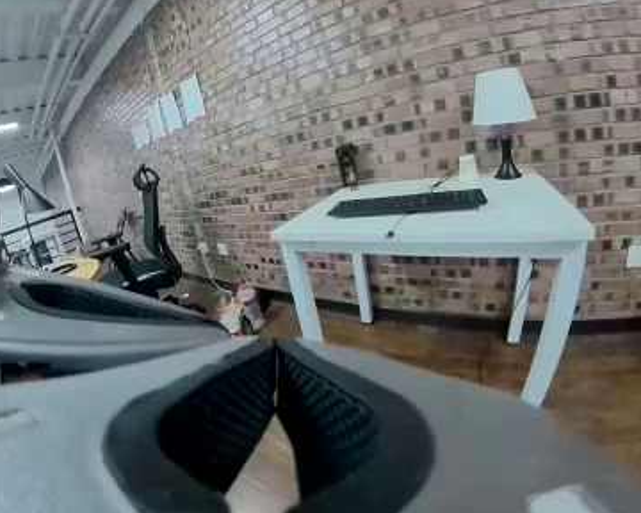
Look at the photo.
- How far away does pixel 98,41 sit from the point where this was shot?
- 157cm.
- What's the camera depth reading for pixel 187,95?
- 144cm.
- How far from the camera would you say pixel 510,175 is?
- 83cm.
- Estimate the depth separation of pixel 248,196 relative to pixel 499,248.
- 105cm.
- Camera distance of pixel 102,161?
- 247cm.
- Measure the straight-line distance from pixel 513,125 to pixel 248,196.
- 141cm.
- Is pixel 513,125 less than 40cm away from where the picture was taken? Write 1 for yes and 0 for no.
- 0
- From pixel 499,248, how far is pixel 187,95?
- 188cm.
